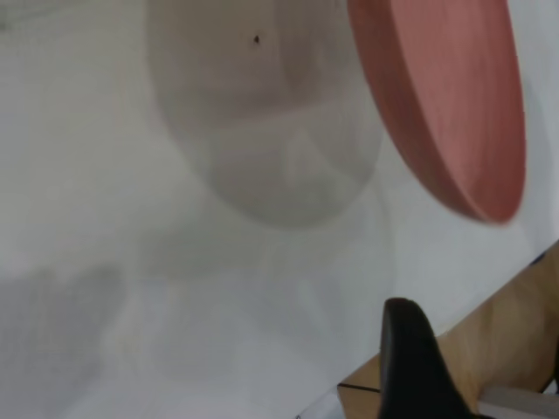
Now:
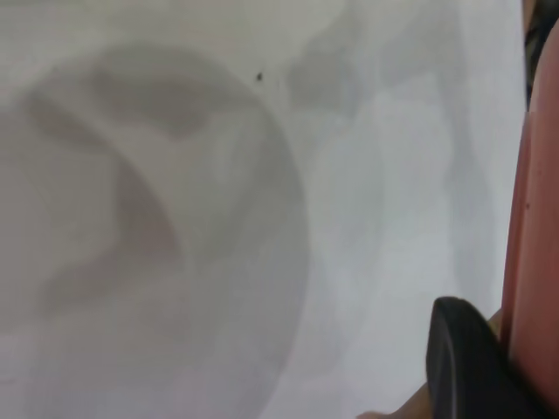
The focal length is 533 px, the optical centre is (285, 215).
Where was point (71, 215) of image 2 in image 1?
[107, 177]
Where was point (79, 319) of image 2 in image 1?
[125, 257]
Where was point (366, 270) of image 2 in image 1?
[391, 208]
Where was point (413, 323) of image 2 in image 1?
[451, 255]
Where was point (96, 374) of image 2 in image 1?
[144, 298]
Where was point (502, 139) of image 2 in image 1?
[543, 70]
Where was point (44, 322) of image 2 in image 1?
[97, 259]
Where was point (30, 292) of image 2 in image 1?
[83, 237]
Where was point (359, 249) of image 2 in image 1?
[381, 189]
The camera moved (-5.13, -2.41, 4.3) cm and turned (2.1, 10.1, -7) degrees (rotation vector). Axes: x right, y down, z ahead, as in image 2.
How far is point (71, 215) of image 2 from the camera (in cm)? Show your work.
Same point in image 1: (107, 177)
Lens distortion: small
Without the rotation = (107, 177) rotated by (-2.1, -10.1, 7) degrees = (1, 165)
Disparity in x = 1 - 71 = -70 px
Pixels from centre = 1 - 285 = -284 px
Depth = (focal length · move right - pixels from centre · move ahead) / disparity = (533 · (-5.13) - (-284) · 4.3) / (-70) = (-2734.29 - (-1221.2)) / (-70) = -1513.09 / (-70) = 21.6 cm
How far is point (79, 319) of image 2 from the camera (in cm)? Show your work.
Same point in image 1: (125, 257)
Lens distortion: small
Without the rotation = (125, 257) rotated by (-2.1, -10.1, 7) degrees = (10, 253)
Disparity in x = 10 - 79 = -69 px
Pixels from centre = 10 - 285 = -275 px
Depth = (focal length · move right - pixels from centre · move ahead) / disparity = (533 · (-5.13) - (-275) · 4.3) / (-69) = (-2734.29 - (-1182.5)) / (-69) = -1551.79 / (-69) = 22.5 cm
